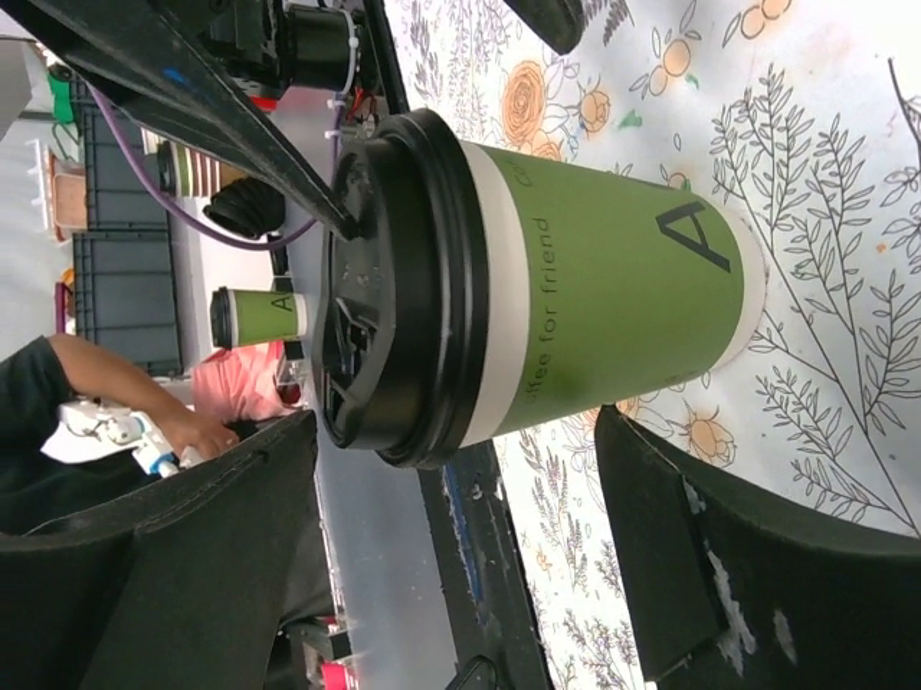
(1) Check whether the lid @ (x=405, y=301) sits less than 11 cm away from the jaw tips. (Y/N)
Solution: Y
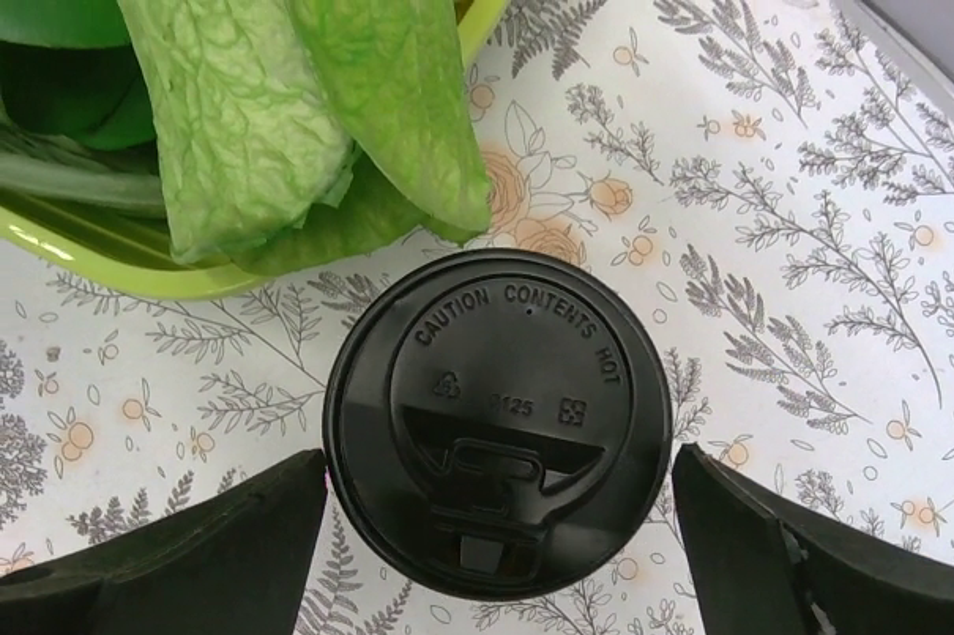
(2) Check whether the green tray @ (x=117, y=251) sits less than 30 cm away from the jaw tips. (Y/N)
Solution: Y
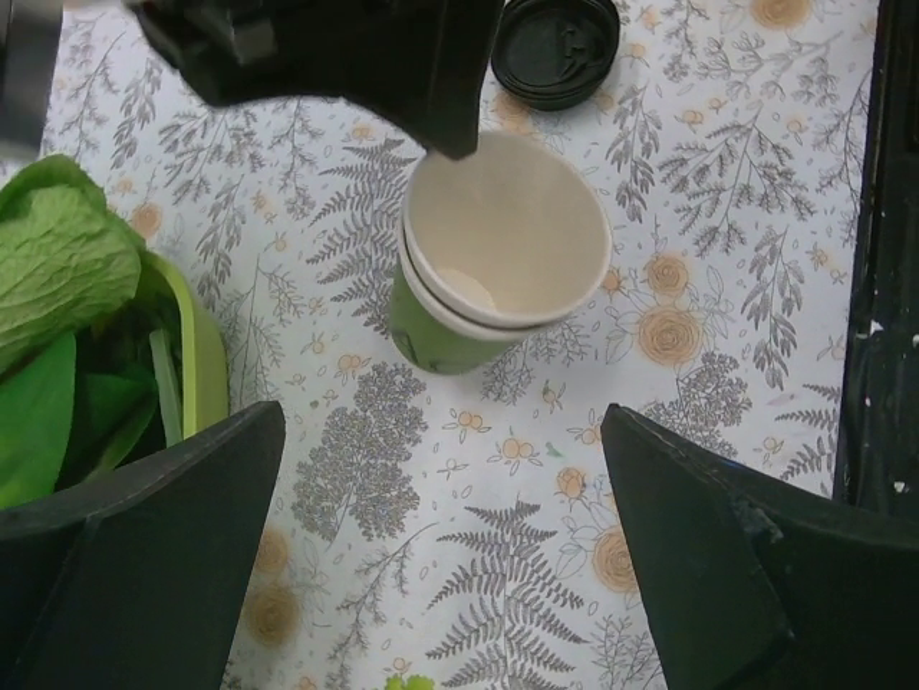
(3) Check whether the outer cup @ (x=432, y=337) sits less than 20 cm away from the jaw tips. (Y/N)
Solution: Y
